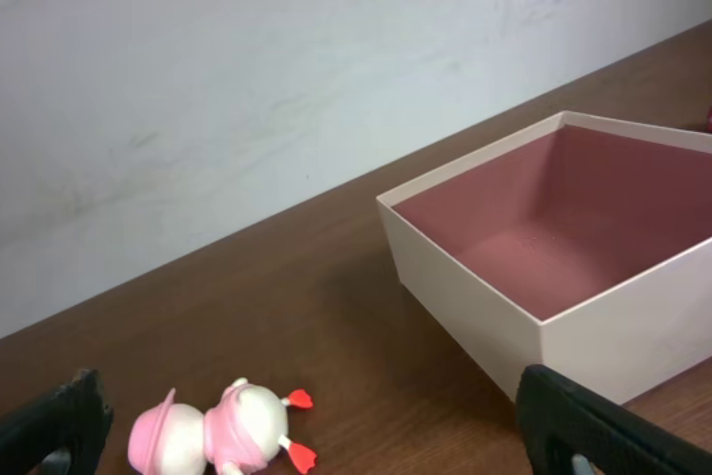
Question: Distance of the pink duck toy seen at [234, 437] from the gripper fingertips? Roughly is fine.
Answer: 20cm

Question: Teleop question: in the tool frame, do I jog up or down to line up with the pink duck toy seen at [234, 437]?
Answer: down

